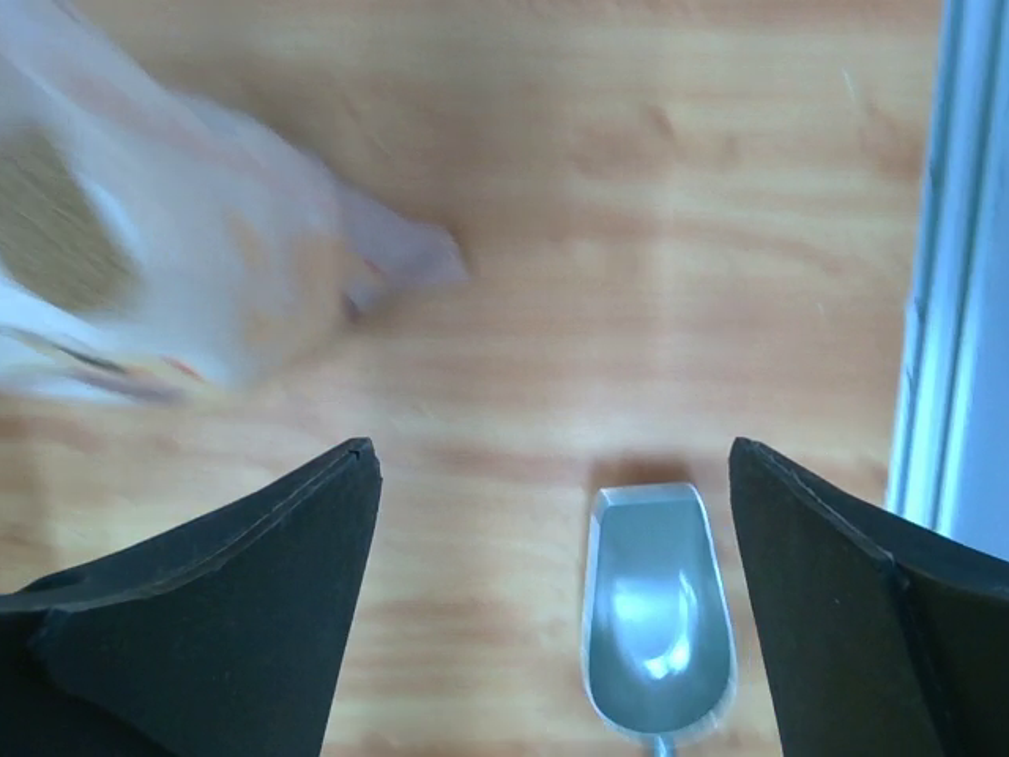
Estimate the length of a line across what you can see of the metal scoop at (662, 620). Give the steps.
Actual size ≈ 8.0 cm
Endpoints: (584, 620), (729, 620)
Apparent size = 729 - 584 = 145 px
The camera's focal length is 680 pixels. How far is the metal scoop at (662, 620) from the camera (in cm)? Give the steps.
Depth = focal length · actual size / apparent size = 680 · 8.0 / 145 = 37.5 cm
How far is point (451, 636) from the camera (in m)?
0.401
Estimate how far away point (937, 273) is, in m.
0.369
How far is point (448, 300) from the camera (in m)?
0.368
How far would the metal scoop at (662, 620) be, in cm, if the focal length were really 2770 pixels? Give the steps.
Depth = focal length · actual size / apparent size = 2770 · 8.0 / 145 = 152.8 cm
